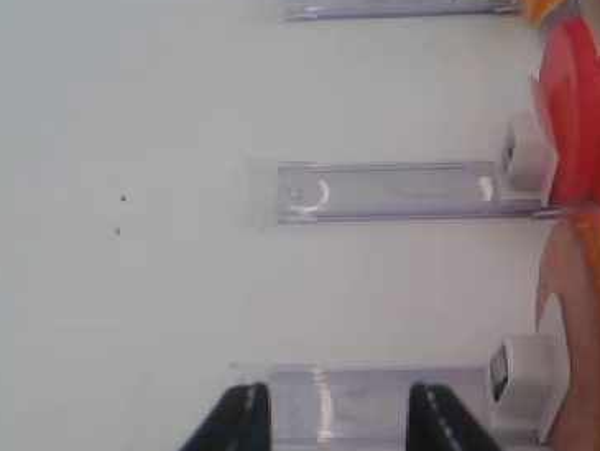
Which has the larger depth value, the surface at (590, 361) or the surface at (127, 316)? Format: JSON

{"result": "surface at (127, 316)"}

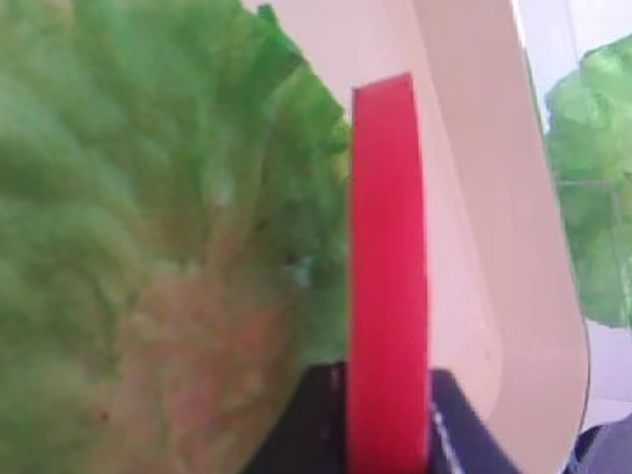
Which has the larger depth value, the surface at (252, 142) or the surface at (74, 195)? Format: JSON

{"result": "surface at (252, 142)"}

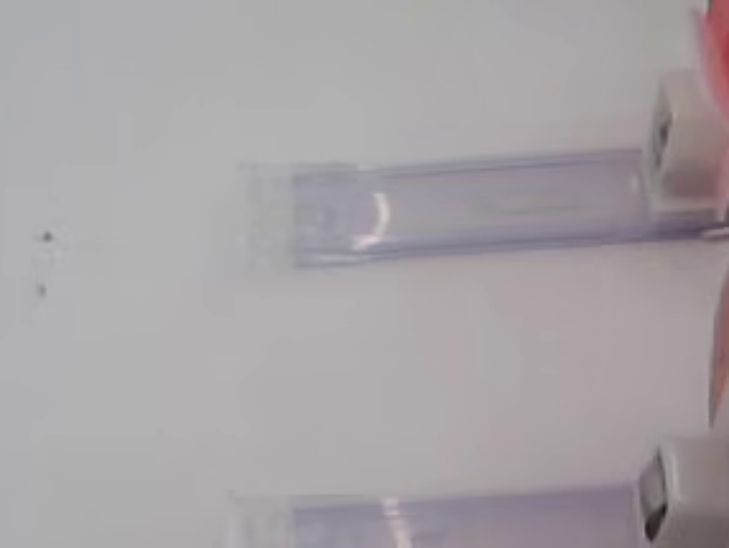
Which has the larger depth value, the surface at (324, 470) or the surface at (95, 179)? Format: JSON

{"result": "surface at (95, 179)"}

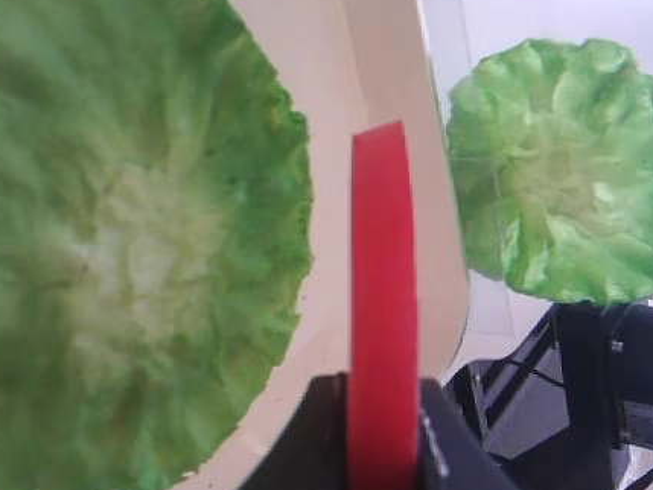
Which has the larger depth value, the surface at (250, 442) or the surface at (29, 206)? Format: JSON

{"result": "surface at (250, 442)"}

